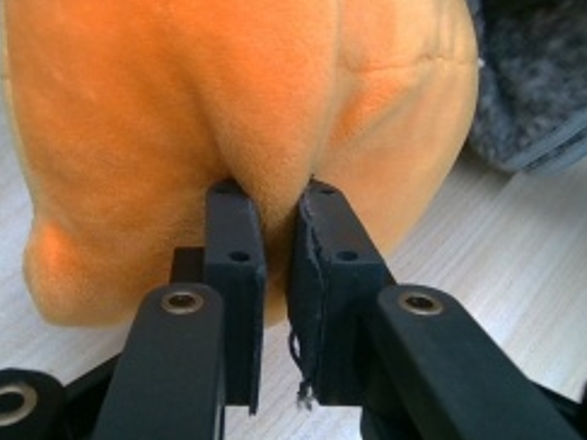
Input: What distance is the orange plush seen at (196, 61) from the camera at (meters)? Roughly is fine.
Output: 0.10 m.
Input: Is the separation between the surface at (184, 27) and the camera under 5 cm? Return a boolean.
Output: False
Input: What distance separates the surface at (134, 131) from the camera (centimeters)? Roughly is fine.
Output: 11 cm.
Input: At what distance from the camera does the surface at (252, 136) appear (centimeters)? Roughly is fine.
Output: 9 cm.
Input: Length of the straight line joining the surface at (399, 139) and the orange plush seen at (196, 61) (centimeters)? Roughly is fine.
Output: 5 cm.
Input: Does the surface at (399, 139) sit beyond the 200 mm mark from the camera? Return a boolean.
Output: False
